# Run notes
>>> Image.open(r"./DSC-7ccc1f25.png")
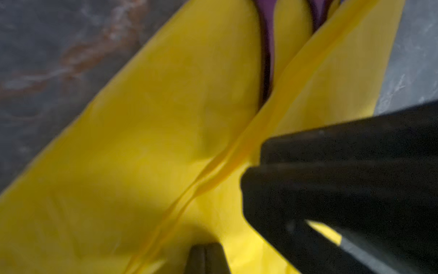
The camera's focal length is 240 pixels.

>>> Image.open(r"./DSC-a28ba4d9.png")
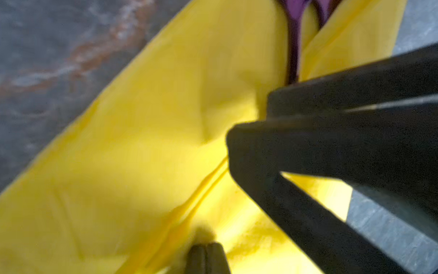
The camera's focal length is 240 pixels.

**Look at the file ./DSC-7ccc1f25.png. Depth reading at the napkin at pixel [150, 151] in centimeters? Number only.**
7.2

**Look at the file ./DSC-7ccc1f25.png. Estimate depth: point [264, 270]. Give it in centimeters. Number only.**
11.5

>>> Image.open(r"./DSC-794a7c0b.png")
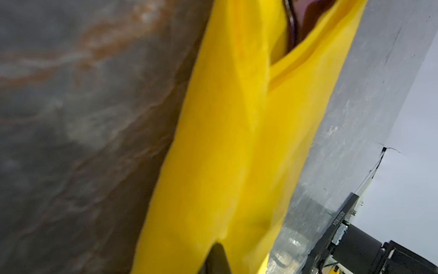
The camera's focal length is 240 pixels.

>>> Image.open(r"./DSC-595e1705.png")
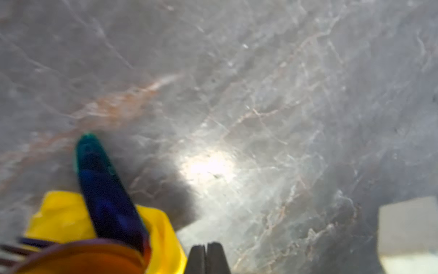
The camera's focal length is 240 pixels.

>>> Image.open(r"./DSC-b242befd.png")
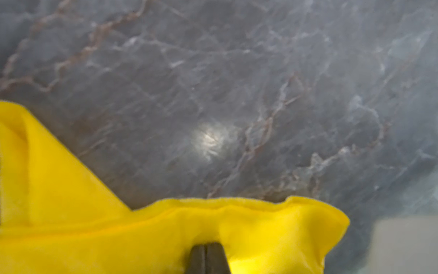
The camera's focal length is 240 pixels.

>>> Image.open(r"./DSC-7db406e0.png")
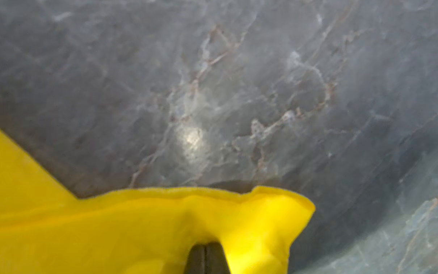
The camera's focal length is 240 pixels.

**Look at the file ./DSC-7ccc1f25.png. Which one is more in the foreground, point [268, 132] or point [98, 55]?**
point [98, 55]

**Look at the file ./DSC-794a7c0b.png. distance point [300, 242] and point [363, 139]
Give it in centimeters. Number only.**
13.8

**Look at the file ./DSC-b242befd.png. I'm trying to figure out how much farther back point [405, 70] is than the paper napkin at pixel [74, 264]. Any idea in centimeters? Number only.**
2.8

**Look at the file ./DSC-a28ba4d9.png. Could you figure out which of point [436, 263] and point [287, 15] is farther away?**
point [436, 263]

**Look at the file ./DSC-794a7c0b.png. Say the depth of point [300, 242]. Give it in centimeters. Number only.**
26.3

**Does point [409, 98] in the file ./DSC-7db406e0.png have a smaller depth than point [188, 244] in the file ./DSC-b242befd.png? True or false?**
False.

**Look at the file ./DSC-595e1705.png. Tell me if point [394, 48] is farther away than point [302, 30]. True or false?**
True.

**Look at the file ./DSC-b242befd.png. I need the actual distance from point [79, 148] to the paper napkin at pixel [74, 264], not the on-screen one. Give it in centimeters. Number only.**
3.2

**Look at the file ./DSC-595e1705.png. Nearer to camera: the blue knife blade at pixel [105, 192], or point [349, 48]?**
blue knife blade at pixel [105, 192]

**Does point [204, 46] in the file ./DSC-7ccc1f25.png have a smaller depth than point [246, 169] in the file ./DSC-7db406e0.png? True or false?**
True.

